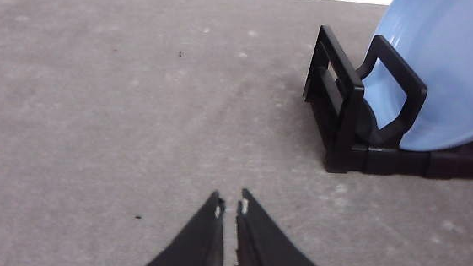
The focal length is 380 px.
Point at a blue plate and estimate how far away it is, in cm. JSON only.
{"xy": [436, 22], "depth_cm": 36.1}
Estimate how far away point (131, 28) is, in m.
0.514
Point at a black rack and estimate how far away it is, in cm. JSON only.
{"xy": [361, 147], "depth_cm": 30.8}
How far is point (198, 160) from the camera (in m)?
0.306
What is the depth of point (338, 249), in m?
0.248
